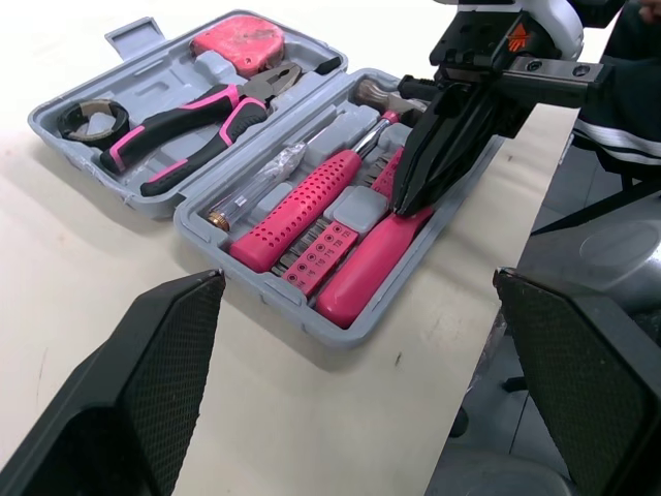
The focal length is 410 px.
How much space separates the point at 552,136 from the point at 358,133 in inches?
6.14

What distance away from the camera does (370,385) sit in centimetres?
18.4

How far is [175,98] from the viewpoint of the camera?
0.28 metres

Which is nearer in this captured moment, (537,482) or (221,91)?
(537,482)

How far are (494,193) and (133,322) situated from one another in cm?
24.4

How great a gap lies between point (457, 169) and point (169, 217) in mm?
160

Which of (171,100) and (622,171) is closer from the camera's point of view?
(171,100)

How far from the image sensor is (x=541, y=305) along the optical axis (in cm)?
8.1

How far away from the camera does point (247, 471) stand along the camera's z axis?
0.16 meters

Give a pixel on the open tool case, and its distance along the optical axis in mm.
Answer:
[279, 300], 186 mm

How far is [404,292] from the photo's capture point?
8.40 inches

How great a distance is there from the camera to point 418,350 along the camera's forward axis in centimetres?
19.6

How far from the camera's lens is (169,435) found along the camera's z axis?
2.76 inches

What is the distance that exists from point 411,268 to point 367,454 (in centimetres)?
8.6

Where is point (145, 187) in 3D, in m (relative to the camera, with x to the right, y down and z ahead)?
(-0.101, -0.034, 0.224)

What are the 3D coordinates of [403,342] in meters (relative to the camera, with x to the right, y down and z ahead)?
(0.037, 0.046, 0.198)

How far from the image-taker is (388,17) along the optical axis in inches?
15.44

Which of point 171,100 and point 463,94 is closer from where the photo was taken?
point 463,94
